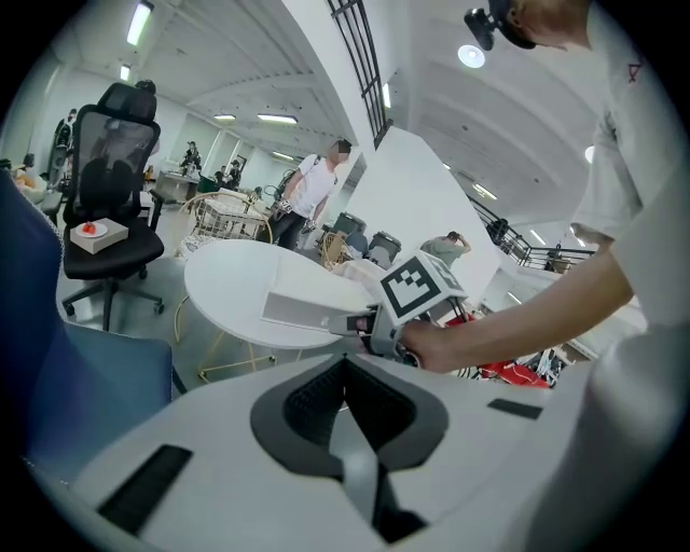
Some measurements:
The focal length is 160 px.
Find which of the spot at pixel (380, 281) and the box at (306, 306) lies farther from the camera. box at (306, 306)
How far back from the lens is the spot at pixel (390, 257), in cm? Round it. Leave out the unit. 311
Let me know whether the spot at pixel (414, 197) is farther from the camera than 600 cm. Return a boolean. false
